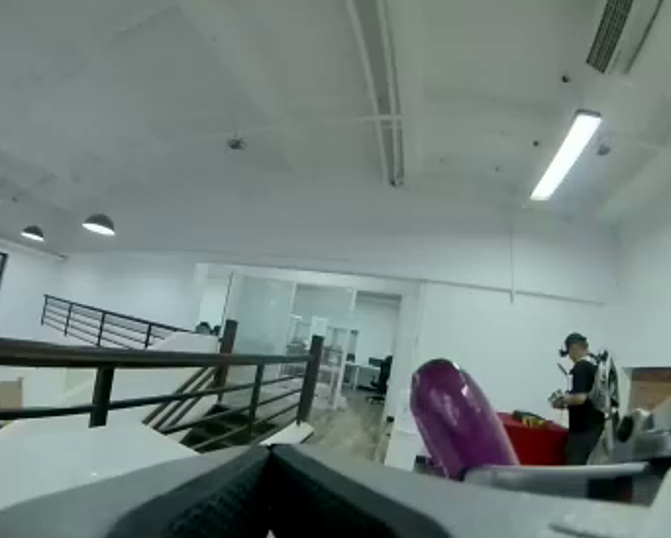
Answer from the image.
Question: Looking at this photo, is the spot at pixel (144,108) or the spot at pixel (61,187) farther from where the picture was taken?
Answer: spot at pixel (61,187)

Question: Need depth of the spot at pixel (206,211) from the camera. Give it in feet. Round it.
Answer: 16

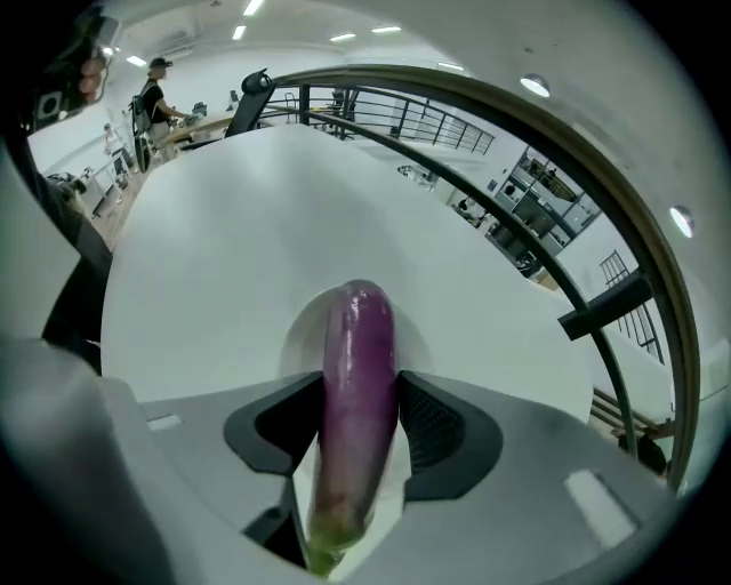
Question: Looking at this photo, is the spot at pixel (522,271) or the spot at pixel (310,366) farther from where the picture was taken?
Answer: spot at pixel (522,271)

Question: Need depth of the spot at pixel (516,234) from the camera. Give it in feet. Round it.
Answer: 1

